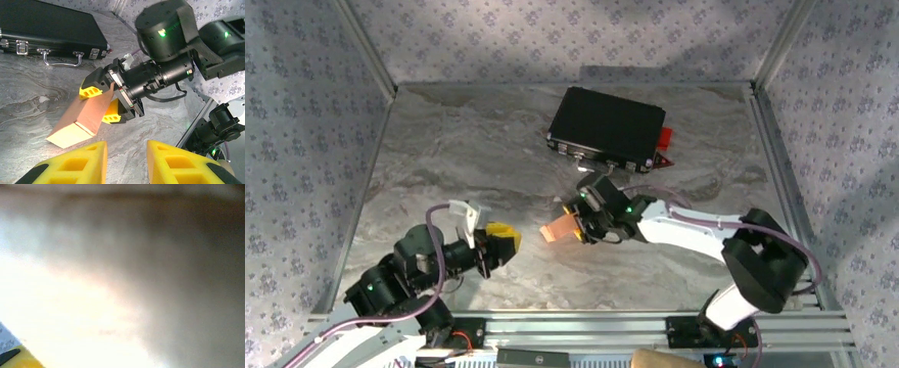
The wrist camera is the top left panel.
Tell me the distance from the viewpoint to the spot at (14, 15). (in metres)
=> 0.383 metres
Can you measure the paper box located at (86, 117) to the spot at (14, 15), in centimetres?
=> 35.2 centimetres
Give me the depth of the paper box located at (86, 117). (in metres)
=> 0.247 metres
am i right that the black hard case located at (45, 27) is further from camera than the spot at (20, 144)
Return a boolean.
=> True
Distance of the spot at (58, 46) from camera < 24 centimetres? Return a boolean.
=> False
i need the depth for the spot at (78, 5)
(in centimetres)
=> 72.4 centimetres
